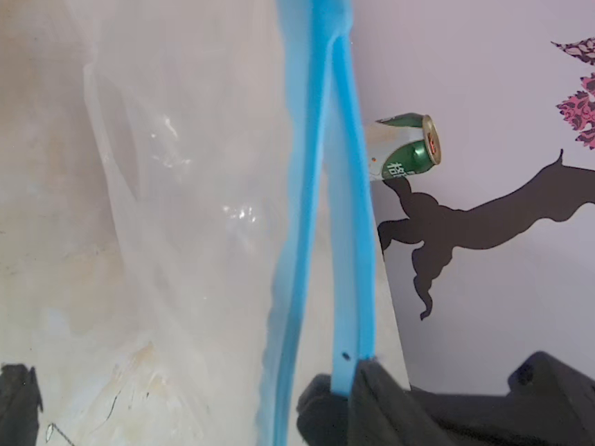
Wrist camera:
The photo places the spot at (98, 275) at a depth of 281 mm.
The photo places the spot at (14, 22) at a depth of 234 mm.
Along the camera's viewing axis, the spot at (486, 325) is 742 mm out.
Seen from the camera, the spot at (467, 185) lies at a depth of 714 mm.
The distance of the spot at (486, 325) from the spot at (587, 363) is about 105 mm.
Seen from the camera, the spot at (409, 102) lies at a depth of 721 mm.
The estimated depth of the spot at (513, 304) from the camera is 721 mm.
